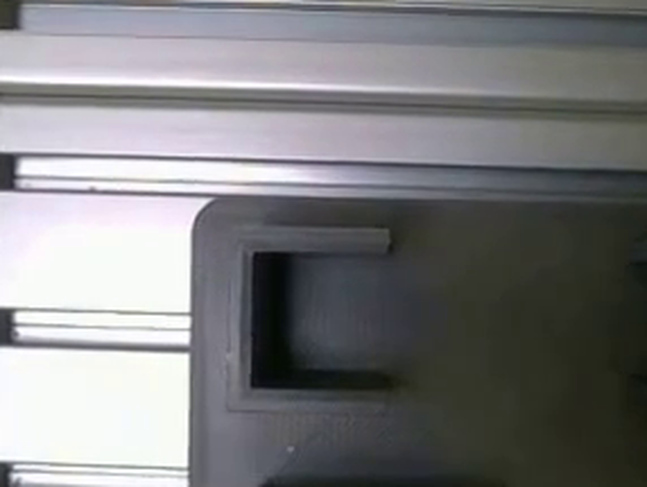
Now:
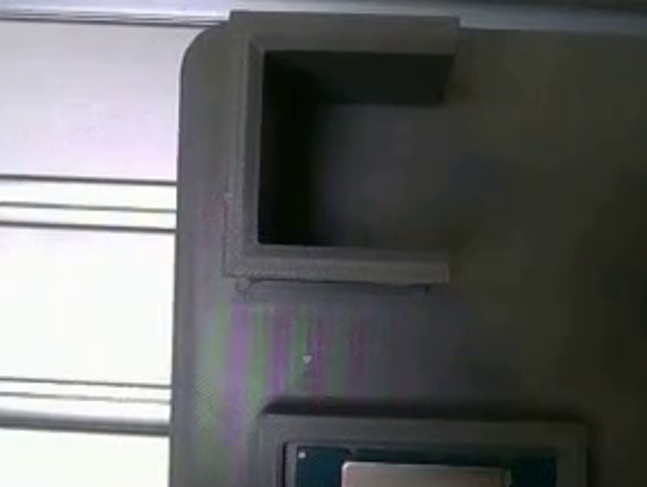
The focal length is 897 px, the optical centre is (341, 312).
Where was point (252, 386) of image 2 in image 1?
[248, 473]
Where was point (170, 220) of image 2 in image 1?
[186, 340]
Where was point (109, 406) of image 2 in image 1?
[140, 484]
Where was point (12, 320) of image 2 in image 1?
[65, 420]
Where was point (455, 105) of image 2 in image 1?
[398, 257]
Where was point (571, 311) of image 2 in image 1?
[487, 410]
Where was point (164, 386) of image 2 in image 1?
[183, 468]
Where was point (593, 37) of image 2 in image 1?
[501, 204]
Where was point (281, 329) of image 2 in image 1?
[270, 427]
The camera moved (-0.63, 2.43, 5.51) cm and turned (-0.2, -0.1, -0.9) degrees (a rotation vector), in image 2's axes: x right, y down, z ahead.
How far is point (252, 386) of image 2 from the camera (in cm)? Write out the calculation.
Match in image 1: (248, 473)
Lens distortion: small
Corrected for the turn = (248, 473) rotated by (0.2, 0.1, 0.9) degrees = (247, 468)
Shift in y = 468 - 386 = 82 px
Pixels from centre = 468 - 312 = 156 px
Depth = (focal length * move down - pixels from centre * move ahead) / shift = (897 * 2.43 - 156 * 5.51) / 82 = (2179.71 - 859.56) / 82 = 1320.15 / 82 = 16.1 cm
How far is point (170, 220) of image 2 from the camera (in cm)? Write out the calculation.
Match in image 1: (186, 340)
Lens distortion: small
Corrected for the turn = (186, 340) rotated by (0.2, 0.1, 0.9) degrees = (187, 334)
Shift in y = 334 - 220 = 114 px
Pixels from centre = 334 - 312 = 22 px
Depth = (focal length * move down - pixels from centre * move ahead) / shift = (897 * 2.43 - 22 * 5.51) / 114 = (2179.71 - 121.22) / 114 = 2058.49 / 114 = 18.1 cm
